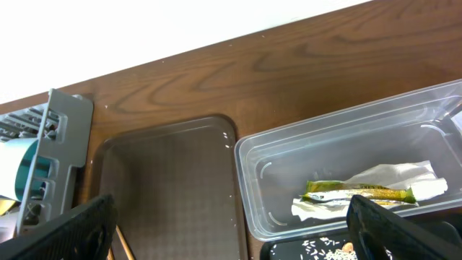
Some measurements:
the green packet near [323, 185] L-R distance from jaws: right: 0.135m
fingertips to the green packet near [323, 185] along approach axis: 0.204m
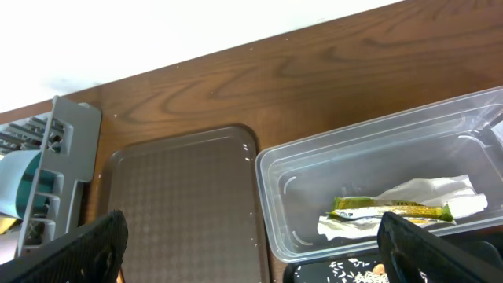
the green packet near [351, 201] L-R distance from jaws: right: 0.135m
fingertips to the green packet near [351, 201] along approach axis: 0.204m
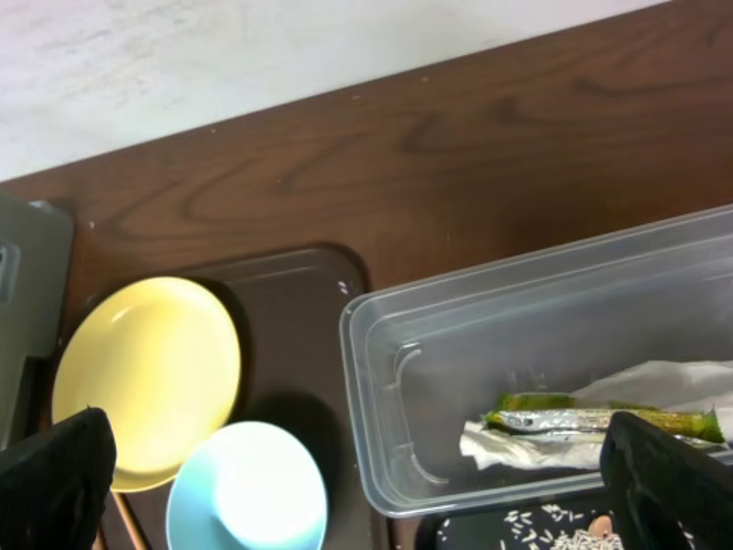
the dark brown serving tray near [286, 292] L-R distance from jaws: left: 0.061m
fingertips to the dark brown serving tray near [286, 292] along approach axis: 0.330m
